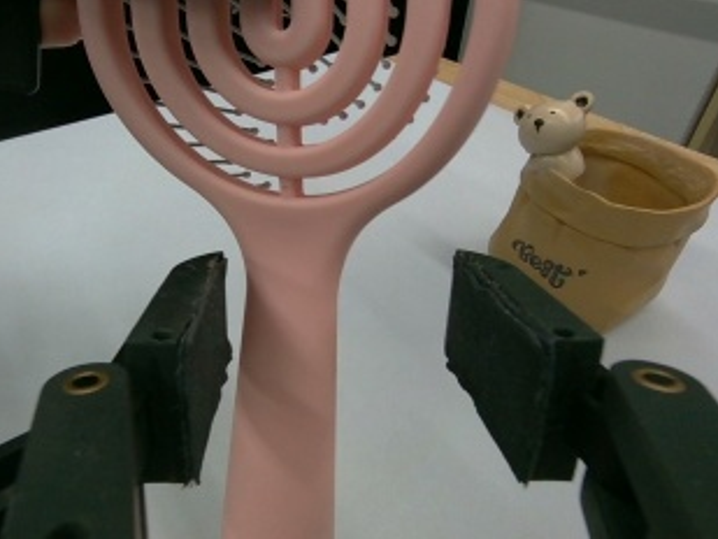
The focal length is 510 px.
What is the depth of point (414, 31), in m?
0.092
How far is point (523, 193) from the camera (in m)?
0.248
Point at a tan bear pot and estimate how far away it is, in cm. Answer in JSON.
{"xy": [607, 231], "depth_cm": 21.4}
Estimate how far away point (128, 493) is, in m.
0.050
